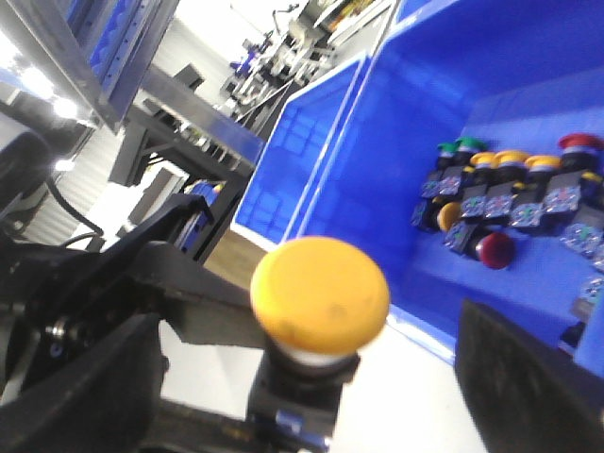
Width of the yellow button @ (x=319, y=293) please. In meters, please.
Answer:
0.037 m
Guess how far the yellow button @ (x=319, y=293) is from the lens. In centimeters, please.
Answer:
12.2 cm
